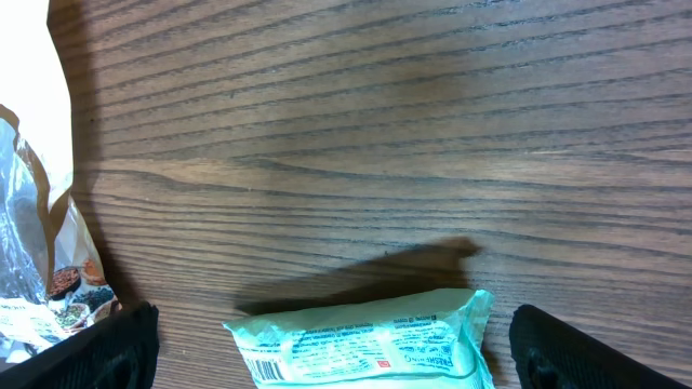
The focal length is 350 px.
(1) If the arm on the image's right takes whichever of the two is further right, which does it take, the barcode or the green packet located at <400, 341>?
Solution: the green packet
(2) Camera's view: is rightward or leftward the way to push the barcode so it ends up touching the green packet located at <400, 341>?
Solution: rightward
